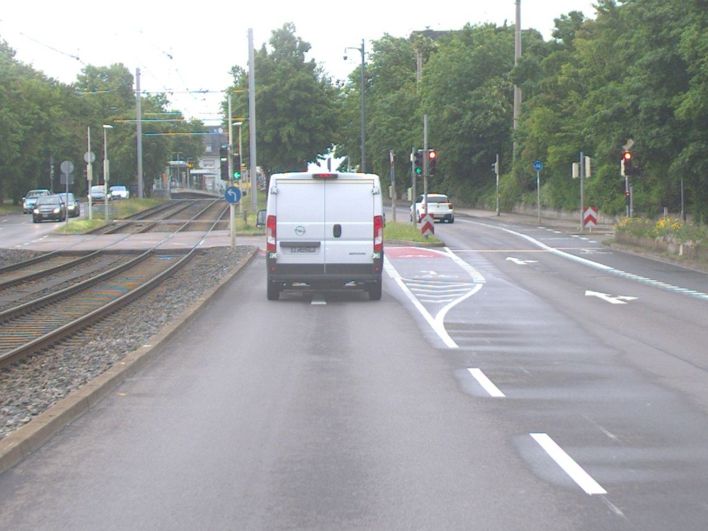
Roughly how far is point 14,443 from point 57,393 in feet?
13.5

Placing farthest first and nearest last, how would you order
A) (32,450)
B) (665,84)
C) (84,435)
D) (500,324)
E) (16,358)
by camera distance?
(665,84), (500,324), (16,358), (84,435), (32,450)

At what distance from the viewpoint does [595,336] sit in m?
25.7

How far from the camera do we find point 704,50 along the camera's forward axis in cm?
6134

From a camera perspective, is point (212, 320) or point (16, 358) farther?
point (212, 320)

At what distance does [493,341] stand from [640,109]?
4168cm

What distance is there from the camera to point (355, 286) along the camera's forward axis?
34.6 metres

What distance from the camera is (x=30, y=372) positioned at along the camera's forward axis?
2136 cm

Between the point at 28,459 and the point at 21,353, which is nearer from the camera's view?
the point at 28,459

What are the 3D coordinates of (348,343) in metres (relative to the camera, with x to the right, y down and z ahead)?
(-0.06, 0.94, 24.26)

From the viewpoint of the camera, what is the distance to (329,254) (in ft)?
110

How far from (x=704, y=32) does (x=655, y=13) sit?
3721mm

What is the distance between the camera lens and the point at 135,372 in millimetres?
18991

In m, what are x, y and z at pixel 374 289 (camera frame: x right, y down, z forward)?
(0.35, 0.42, 34.63)

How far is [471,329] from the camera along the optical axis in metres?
27.5

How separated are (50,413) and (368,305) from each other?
17.4 metres

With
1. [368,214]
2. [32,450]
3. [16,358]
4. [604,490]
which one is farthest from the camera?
[368,214]

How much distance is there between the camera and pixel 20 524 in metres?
10.4

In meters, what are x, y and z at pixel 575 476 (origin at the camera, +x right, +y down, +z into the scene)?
(1.38, 1.31, 12.44)

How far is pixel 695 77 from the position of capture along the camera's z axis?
64056 mm

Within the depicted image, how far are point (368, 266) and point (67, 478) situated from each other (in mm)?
21595

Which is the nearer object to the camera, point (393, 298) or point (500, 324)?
point (500, 324)

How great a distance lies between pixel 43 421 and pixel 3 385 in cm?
503
